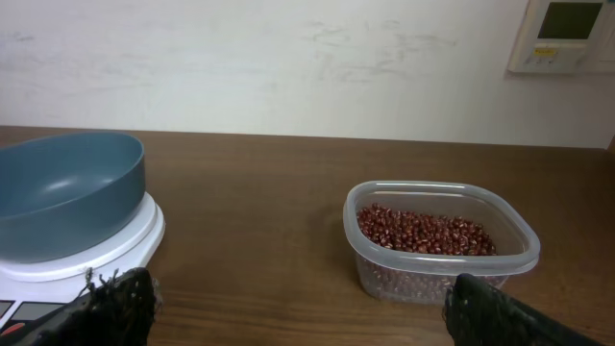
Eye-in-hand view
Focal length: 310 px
Input: Along the gripper's pointing axis, does a displacement of 11 inches leave the fingertips short of the plane level with the scale at <41, 284>?
A: No B: Yes
Output: A
Input: So in this frame, is the scale at <41, 284> off to the left or the right of the gripper?
A: left B: right
Output: A
Input: which way would the bowl at <71, 174> have to go, left or right, to be in the middle of the frame horizontally?
A: left B: right
Output: B
Input: Given the scale at <41, 284>, is the bowl at <71, 174> down or up from it in the picture?
A: down B: up
Output: B
Input: Quick check: if the gripper pushes 25 inches straight ahead, do the fingertips go beyond the bowl at <71, 174>?
A: No B: Yes
Output: B
